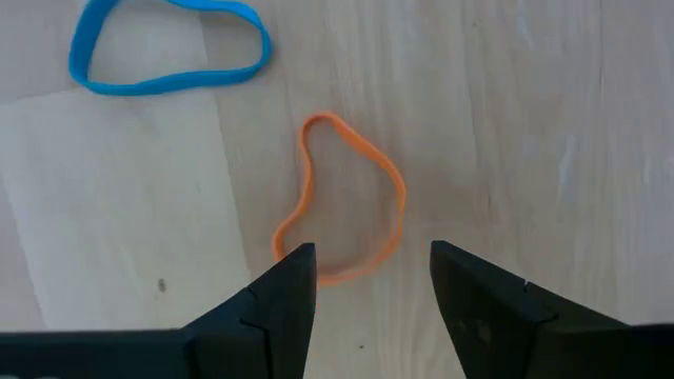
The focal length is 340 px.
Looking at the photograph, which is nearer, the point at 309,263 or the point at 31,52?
the point at 309,263

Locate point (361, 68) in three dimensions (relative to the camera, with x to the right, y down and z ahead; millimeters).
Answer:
(8, -46, 127)

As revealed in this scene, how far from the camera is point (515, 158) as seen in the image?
0.419 ft

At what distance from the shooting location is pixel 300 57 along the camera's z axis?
0.419 ft

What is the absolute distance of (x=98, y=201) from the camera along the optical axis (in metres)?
0.139

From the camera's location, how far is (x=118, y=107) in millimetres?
134

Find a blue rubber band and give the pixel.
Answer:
(163, 47)

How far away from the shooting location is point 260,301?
67mm

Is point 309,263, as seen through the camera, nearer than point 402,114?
Yes

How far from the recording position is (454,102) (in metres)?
0.127

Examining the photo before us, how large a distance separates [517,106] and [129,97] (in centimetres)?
14.9

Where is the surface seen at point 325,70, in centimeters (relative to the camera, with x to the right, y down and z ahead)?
(-0.5, -4.6, 12.8)

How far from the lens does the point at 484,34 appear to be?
0.123m

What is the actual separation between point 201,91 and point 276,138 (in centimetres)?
3.4

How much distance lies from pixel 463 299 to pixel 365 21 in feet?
0.330

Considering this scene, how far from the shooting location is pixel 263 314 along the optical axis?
0.062 meters

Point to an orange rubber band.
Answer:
(342, 200)

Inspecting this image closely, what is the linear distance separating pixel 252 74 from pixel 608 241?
15.0cm
